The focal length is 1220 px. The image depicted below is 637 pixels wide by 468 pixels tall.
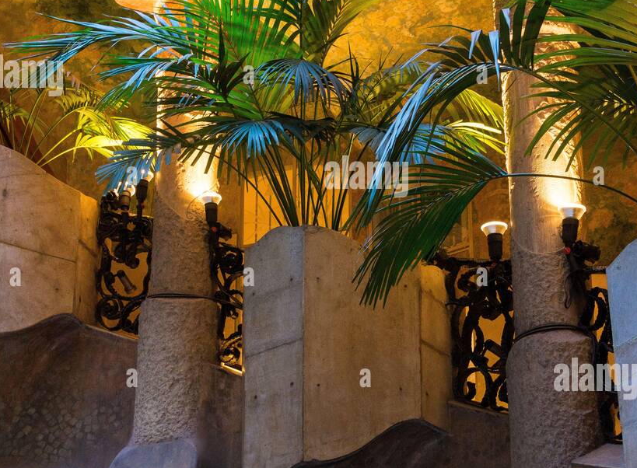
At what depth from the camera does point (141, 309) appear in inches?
272

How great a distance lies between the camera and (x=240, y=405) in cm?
659

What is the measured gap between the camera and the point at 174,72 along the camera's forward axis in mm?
5557

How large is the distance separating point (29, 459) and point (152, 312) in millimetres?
1151

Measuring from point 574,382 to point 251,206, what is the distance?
556 cm

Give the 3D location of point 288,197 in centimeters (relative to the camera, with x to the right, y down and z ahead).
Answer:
(-14, -18, 594)

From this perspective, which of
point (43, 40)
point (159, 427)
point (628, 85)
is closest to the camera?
point (628, 85)

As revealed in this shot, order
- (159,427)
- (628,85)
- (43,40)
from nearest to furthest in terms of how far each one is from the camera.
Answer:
(628,85) < (43,40) < (159,427)

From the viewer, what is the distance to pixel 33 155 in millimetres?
8805

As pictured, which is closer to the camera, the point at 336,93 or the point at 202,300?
the point at 336,93

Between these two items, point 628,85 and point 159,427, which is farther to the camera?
point 159,427

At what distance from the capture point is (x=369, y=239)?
4.59 meters

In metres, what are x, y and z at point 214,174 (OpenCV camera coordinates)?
(-0.62, -0.35, 7.21)

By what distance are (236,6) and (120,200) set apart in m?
2.37

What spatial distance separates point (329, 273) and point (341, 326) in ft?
0.86

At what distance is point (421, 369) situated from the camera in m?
5.79

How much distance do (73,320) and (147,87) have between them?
196cm

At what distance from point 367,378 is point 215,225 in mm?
1771

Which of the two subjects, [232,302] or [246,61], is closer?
[246,61]

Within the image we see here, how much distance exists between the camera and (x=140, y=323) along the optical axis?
6863 mm

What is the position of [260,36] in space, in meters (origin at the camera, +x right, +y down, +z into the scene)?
(-0.28, -0.94, 5.76)

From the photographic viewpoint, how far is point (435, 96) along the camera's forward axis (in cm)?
386

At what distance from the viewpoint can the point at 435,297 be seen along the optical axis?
607cm
